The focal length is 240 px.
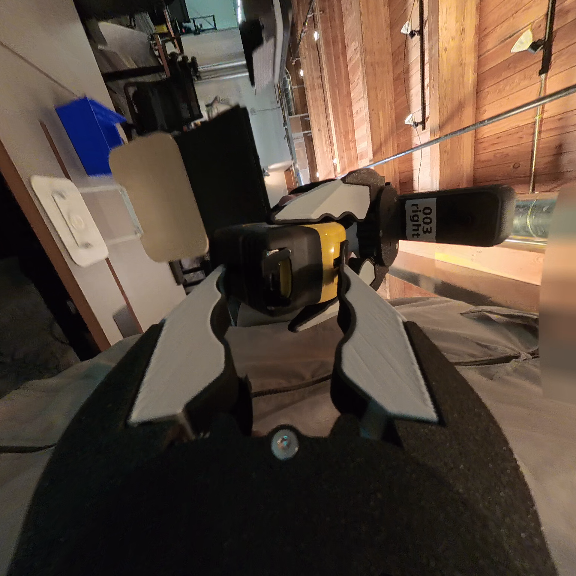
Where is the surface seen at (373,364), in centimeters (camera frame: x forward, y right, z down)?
(7.4, 2.6, 2.3)

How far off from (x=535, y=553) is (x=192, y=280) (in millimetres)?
3697

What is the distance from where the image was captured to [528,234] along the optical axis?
137.0 centimetres

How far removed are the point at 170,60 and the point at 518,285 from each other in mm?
3570

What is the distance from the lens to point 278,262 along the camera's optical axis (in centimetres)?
12.6

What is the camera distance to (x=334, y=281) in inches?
6.03

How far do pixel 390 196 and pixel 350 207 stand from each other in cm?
6.4

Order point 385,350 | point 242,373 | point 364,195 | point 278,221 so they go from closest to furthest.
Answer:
1. point 385,350
2. point 278,221
3. point 364,195
4. point 242,373

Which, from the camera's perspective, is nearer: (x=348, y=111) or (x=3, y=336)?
(x=3, y=336)

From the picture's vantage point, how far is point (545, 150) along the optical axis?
182.8 cm

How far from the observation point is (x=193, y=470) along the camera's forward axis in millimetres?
47

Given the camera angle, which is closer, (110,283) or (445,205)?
(445,205)

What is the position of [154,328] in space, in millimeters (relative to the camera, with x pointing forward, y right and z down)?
(87, -48, 15)

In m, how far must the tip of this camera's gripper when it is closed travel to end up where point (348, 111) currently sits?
5.313

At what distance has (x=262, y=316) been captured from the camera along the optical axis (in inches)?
13.01

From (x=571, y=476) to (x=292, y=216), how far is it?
0.851 ft

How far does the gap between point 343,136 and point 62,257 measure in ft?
16.362

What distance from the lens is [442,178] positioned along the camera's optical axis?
2.419 m

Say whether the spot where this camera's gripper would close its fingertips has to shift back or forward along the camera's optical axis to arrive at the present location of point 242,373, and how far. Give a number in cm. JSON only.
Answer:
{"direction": "forward", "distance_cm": 10.6}

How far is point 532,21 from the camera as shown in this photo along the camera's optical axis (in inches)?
67.30

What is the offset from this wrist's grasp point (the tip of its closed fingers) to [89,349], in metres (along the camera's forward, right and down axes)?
(0.554, -0.580, 0.196)

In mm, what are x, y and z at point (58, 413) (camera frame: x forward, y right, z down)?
(219, -207, 113)

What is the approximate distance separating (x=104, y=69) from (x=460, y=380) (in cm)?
415.0

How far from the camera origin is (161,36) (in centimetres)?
403.1

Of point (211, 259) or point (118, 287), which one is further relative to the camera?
point (118, 287)

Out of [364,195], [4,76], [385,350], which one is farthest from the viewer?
[4,76]

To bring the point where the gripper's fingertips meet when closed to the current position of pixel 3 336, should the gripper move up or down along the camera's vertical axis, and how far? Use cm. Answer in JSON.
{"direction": "down", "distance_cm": 22.6}
